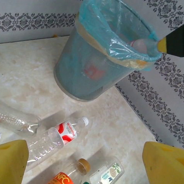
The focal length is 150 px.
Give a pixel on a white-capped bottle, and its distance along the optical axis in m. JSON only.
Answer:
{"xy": [58, 136], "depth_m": 0.383}

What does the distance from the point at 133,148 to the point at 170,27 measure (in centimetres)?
47.3

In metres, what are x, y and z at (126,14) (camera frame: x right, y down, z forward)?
(0.116, -0.264, 0.515)

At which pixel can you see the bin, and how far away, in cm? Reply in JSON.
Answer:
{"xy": [87, 69], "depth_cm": 42.7}

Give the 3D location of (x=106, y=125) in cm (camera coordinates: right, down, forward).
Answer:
(5.4, 12.5, 57.0)

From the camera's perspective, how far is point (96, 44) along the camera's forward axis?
13.76 inches

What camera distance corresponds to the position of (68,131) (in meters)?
0.40

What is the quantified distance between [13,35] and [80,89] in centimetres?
31.4

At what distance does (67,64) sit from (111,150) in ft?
1.07

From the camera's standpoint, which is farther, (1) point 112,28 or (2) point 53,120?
(1) point 112,28

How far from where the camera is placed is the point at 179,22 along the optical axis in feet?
1.80

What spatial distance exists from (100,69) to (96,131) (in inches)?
9.32

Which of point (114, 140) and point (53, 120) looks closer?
point (53, 120)

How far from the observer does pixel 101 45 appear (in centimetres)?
34.4

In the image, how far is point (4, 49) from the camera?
496 millimetres

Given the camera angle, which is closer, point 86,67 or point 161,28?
point 86,67

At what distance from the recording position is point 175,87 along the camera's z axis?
2.075 ft

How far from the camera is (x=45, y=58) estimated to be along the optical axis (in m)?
0.58

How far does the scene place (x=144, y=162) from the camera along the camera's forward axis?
9.4 centimetres
